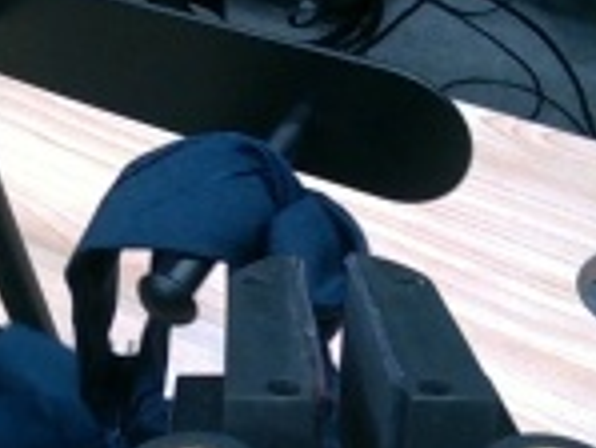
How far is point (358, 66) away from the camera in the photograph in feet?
0.41

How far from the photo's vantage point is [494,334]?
33.4 centimetres

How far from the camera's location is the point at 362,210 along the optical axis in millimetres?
389

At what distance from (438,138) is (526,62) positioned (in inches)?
63.15

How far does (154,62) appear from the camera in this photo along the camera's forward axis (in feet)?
0.47

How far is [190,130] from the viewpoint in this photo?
0.15 metres

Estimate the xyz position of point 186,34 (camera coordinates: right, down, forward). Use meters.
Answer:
(-0.017, -0.029, 0.136)

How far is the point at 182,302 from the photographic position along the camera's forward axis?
0.09 metres

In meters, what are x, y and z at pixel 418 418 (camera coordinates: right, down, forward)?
(0.011, 0.017, 0.077)

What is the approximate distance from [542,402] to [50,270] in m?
0.21

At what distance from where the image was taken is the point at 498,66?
1.65 m

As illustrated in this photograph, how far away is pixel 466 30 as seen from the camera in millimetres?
1745

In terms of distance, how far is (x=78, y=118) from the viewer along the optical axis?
45.4 cm

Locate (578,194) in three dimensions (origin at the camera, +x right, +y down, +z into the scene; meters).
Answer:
(0.123, -0.012, 0.392)

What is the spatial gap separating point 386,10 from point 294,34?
0.23 meters
